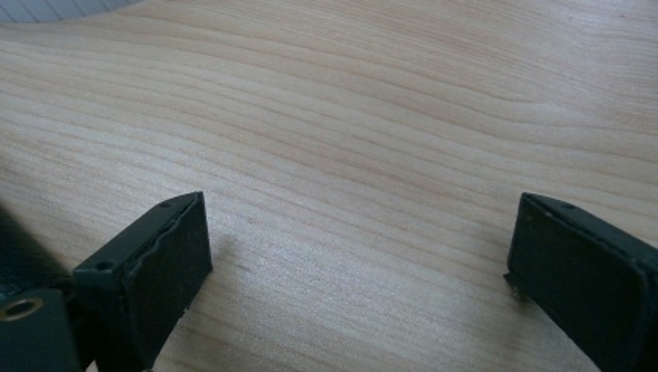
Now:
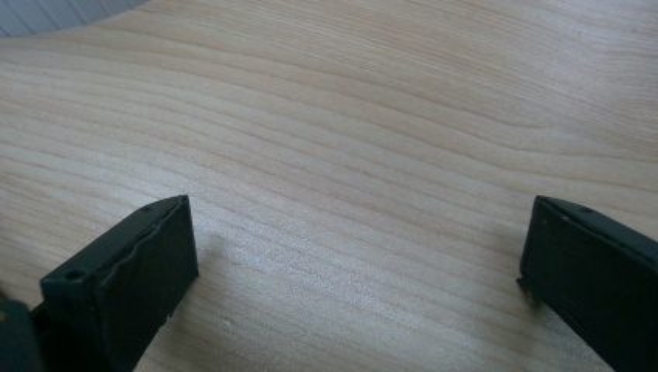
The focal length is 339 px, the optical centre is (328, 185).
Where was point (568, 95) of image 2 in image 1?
[560, 73]
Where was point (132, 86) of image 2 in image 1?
[153, 65]
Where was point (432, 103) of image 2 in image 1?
[432, 80]
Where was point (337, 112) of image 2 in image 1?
[344, 88]
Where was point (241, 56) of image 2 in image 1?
[254, 39]
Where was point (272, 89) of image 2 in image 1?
[283, 68]
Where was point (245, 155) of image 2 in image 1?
[259, 126]
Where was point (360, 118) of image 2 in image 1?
[365, 93]
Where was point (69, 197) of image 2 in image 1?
[97, 163]
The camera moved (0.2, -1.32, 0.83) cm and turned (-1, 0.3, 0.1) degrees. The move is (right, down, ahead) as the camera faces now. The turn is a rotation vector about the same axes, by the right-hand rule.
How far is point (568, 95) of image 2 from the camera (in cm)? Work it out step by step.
In image 1: (560, 73)
Lens distortion: small
Corrected for the turn = (560, 73) rotated by (1, -0.3, -0.1) degrees = (559, 66)
Parallax in y = 66 - 95 = -29 px
Pixels from centre = 66 - 185 = -119 px
Depth = (focal length * move down - pixels from centre * move ahead) / parallax = (339 * (-1.32) - (-119) * 0.83) / (-29) = (-447.48 - (-98.77)) / (-29) = -348.71 / (-29) = 12.0 cm
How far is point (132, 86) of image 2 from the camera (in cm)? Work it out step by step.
In image 1: (153, 65)
Lens distortion: small
Corrected for the turn = (153, 65) rotated by (1, -0.3, -0.1) degrees = (149, 58)
Parallax in y = 58 - 86 = -28 px
Pixels from centre = 58 - 185 = -127 px
Depth = (focal length * move down - pixels from centre * move ahead) / parallax = (339 * (-1.32) - (-127) * 0.83) / (-28) = (-447.48 - (-105.41)) / (-28) = -342.07 / (-28) = 12.2 cm
